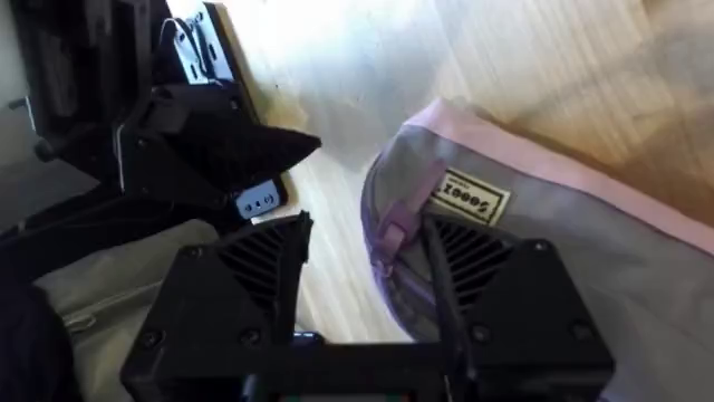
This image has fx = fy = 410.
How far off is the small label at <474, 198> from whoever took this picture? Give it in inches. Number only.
8.5
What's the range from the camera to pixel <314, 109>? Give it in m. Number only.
0.332
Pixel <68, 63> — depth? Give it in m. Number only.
0.158
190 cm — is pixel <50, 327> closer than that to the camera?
yes
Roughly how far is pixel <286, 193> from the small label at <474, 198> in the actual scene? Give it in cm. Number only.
20.9
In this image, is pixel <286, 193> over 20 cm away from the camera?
yes
